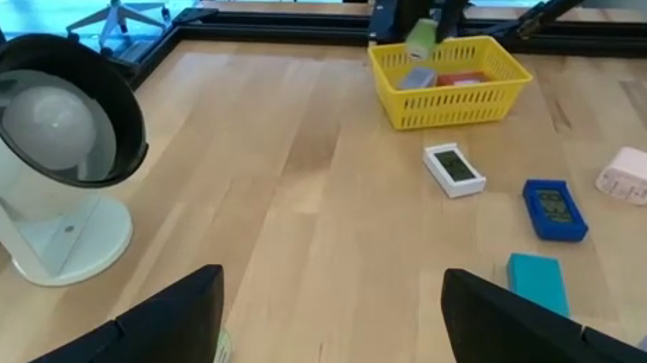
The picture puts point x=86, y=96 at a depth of 33.5 cm.
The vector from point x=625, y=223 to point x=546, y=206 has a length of 7.0 cm.
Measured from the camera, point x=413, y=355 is 31.1 cm away.
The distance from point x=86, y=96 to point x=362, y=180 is 25.8 cm.
